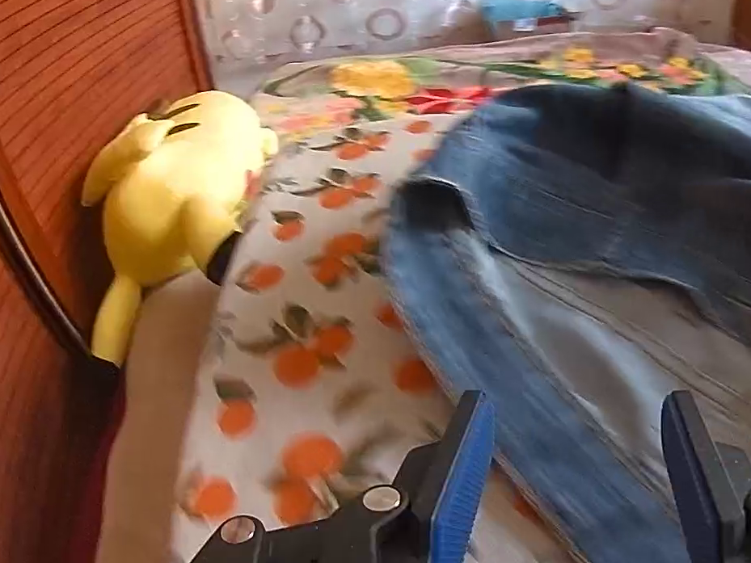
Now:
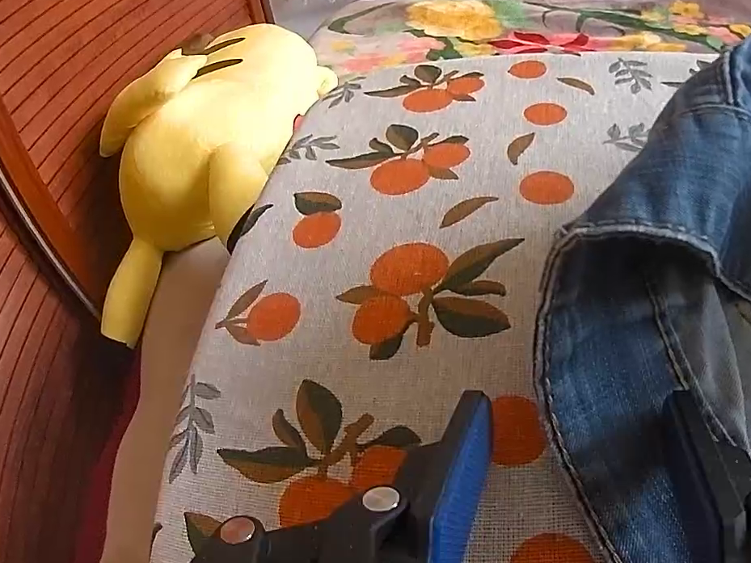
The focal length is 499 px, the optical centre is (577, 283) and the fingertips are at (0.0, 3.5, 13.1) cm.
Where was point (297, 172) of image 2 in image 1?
[272, 200]
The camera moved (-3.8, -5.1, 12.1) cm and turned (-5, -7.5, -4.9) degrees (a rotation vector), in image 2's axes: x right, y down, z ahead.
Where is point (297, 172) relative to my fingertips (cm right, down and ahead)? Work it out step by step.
Same point in image 1: (272, 200)
Lens distortion: too large to triangulate
Depth by eye ≈ 19.9 cm
Right of the camera ≈ -12.9 cm
Down from the camera ≈ -5.1 cm
From the fingertips = (right, down, depth) − fingertips = (-12.9, -5.1, 19.9) − (0.0, 3.5, 13.1) = (-12.9, -8.6, 6.8) cm
Between the fingers? no
